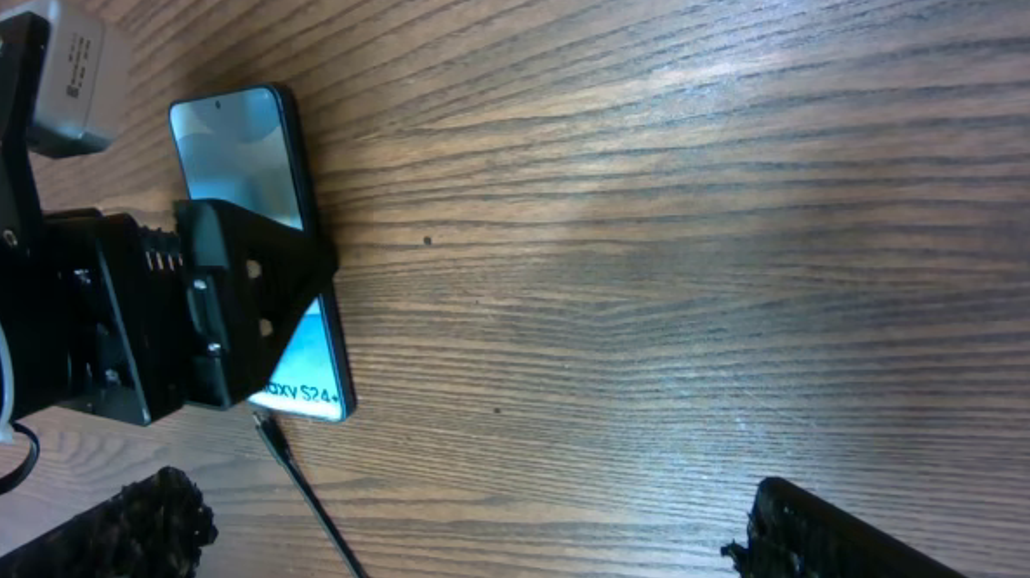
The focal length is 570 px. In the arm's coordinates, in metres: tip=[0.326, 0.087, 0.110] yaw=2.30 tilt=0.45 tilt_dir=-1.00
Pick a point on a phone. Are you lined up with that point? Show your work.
Phone: pixel (235, 127)
Where the gripper would land: (630, 289)
Gap right in the picture ≈ -0.173 m
Gap up in the picture ≈ 0.049 m
Picture right, in the arm's axes = (cos(yaw), sin(yaw)) = (cos(2.30), sin(2.30)) = (-0.666, 0.746)
Picture up, in the arm's axes = (-sin(yaw), cos(yaw)) = (-0.746, -0.666)
Move = gap right × picture right + gap up × picture up = -0.173 × (-0.666, 0.746) + 0.049 × (-0.746, -0.666) = (0.079, -0.162) m
Target = tip + move = (0.326, 0.087) + (0.079, -0.162) = (0.405, -0.075) m
Distance to move = √(0.079² + (-0.162)²) = 0.180 m
Lined up (within 0.02 m)? 0.180 ≥ 0.02, so no
